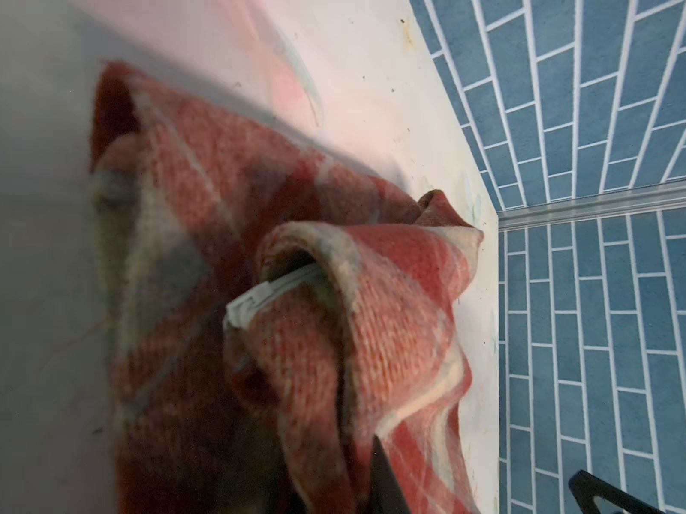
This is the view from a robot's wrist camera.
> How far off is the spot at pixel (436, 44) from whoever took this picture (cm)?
35.1cm
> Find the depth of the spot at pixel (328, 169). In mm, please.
121mm
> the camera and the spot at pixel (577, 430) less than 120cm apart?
yes
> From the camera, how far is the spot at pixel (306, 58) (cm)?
16.1cm
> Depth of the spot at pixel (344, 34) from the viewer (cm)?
19.3cm
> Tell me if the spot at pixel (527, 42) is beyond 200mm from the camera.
yes
